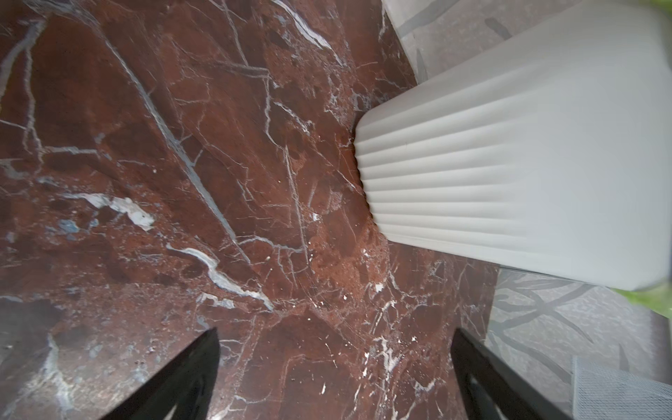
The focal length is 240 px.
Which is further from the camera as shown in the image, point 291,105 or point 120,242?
point 291,105

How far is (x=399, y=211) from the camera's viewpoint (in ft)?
1.044

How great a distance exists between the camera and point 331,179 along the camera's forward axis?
33.1 cm

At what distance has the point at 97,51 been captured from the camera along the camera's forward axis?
18.1 centimetres

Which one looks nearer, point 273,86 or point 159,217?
point 159,217

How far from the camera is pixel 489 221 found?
233mm

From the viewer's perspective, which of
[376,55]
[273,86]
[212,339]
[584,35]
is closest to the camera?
[212,339]

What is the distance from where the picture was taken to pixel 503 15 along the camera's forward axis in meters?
0.384

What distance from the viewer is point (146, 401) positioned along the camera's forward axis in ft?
0.200

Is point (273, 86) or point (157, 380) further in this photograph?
point (273, 86)

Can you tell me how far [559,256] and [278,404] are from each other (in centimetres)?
32.2

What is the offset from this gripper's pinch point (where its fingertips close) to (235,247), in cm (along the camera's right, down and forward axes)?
(-10.3, -1.3, 15.3)

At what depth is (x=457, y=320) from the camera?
1.977ft

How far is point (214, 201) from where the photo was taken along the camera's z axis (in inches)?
9.22

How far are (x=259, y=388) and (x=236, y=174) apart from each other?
0.222 meters

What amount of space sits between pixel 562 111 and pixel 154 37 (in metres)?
0.328

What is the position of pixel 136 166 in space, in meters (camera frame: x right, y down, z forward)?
(-0.165, -0.034, 0.195)

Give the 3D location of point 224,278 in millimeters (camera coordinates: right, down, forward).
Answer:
(-112, 65, 240)

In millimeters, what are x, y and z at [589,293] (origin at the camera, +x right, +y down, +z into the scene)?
(754, 233, 694)

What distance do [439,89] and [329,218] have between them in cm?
19.1

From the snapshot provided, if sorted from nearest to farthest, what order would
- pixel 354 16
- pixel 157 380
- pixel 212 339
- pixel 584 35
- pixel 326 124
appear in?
pixel 157 380
pixel 212 339
pixel 584 35
pixel 326 124
pixel 354 16

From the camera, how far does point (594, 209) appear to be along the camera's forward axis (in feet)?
0.561

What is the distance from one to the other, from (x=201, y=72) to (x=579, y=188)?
0.333 m

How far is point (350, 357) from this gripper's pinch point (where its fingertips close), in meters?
0.303

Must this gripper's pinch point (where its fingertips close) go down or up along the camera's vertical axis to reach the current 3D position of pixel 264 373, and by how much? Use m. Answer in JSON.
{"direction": "down", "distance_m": 0.122}

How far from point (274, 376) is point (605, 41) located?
38.7cm

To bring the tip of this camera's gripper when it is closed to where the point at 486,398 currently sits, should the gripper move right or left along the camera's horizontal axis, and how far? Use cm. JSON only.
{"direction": "right", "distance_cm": 5.2}
